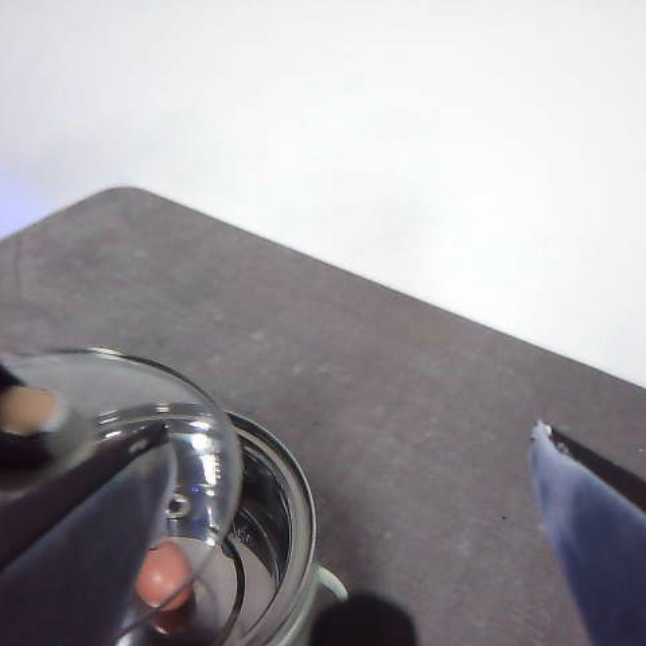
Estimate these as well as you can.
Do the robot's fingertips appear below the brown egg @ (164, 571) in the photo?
No.
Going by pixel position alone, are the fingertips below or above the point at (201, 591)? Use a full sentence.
The fingertips appear above the point at (201, 591) in the photo.
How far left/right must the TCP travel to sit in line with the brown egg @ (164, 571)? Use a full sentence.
To line the gripper up with the brown egg @ (164, 571), it needs to move 5.5 inches left.
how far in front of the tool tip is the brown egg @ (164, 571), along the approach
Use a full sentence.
The axial distance from the jaws to the brown egg @ (164, 571) is 9.5 inches.
